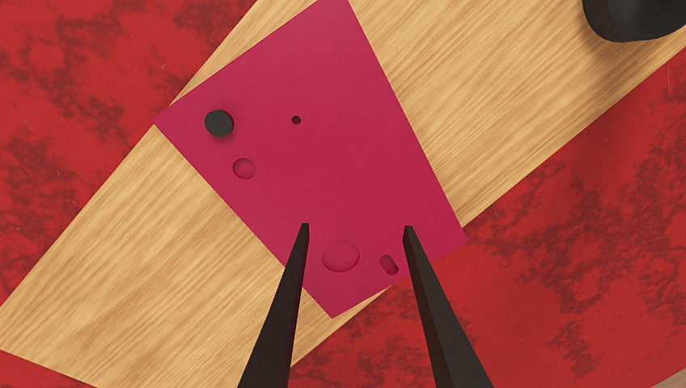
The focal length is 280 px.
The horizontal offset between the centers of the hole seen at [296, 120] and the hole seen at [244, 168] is 5cm.
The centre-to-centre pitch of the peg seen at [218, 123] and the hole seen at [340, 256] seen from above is 14cm.
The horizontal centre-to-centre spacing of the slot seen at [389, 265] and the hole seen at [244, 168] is 15cm.
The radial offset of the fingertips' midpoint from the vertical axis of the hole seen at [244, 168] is 8cm.
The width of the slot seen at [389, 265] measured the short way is 1cm.
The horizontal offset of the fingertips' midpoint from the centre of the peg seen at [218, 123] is 10cm.
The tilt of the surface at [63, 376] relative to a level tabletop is 6 degrees.
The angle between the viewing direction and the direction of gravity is 24 degrees.
